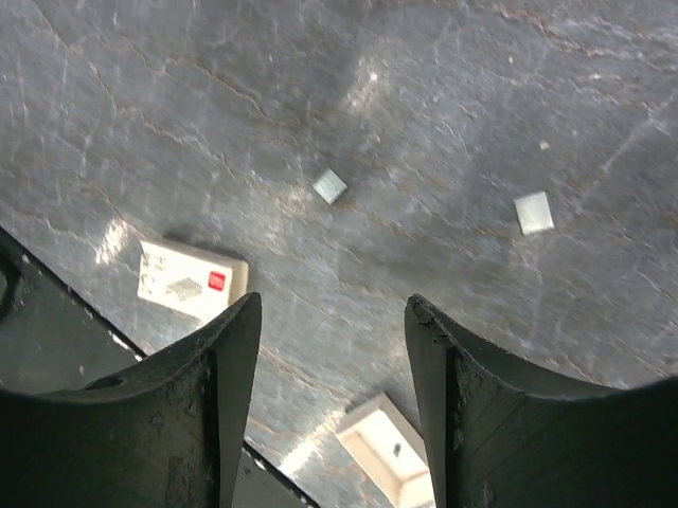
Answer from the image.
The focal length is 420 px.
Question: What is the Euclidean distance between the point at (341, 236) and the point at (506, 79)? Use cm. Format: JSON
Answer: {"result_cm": 9.1}

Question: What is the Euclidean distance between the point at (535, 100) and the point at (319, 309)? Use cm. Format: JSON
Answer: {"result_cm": 12.8}

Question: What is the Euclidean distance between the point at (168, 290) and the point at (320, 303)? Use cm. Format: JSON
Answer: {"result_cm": 7.6}

